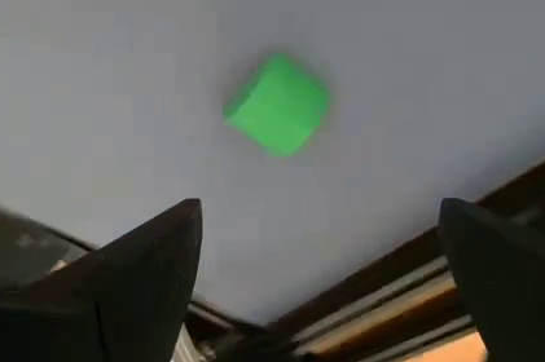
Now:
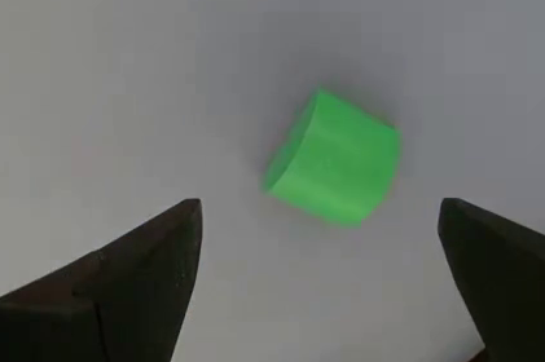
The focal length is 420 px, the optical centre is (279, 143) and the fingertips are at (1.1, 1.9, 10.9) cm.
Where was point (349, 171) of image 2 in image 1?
[285, 119]
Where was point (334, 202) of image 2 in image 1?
[271, 140]
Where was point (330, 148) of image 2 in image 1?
[275, 100]
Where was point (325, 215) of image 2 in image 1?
[263, 148]
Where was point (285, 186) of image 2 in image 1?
[237, 121]
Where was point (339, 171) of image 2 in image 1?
[278, 118]
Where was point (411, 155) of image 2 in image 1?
[336, 111]
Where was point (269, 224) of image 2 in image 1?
[224, 146]
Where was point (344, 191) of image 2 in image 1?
[280, 133]
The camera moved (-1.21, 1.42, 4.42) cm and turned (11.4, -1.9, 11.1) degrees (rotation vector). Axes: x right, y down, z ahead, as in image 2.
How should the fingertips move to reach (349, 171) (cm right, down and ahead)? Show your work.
Match in image 1: (285, 119)
Lens distortion: small
Corrected for the turn = (285, 119) rotated by (-11.4, 1.9, -11.1) degrees = (302, 200)
Parallax in x = 302 − 349 = -47 px
Pixels from centre = 302 − 279 = 23 px
Depth = (focal length × move right − pixels from centre × move ahead) ÷ parallax = (420 × (-1.21) − 23 × 4.42) ÷ (-47) = (-508.2 − 101.66) ÷ (-47) = -609.86 ÷ (-47) = 13.0 cm
Right of the camera = (x − centre x) × depth ÷ focal length = (349 − 279) × 13.0 ÷ 420 = 2.2 cm
Down from the camera = (y − centre y) × depth ÷ focal length = (171 − 143) × 13.0 ÷ 420 = 0.9 cm
Offset = (right, down, depth) − fingertips = (2.2, 0.9, 13.0) − (1.1, 1.9, 10.9) = (1.1, -1.0, 2.1) cm
Would closing now pinch that exact spot? no
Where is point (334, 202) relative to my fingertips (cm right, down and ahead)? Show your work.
Match in image 1: (271, 140)
Lens distortion: small
Corrected for the turn = (271, 140) rotated by (-11.4, 1.9, -11.1) degrees = (293, 224)
Parallax in x = 293 − 334 = -41 px
Pixels from centre = 293 − 279 = 14 px
Depth = (focal length × move right − pixels from centre × move ahead) ÷ parallax = (420 × (-1.21) − 14 × 4.42) ÷ (-41) = (-508.2 − 61.88) ÷ (-41) = -570.08 ÷ (-41) = 13.9 cm
Right of the camera = (x − centre x) × depth ÷ focal length = (334 − 279) × 13.9 ÷ 420 = 1.8 cm
Down from the camera = (y − centre y) × depth ÷ focal length = (202 − 143) × 13.9 ÷ 420 = 2.0 cm
Offset = (right, down, depth) − fingertips = (1.8, 2.0, 13.9) − (1.1, 1.9, 10.9) = (0.7, 0.1, 3.0) cm
Would closing now pinch that exact spot? no
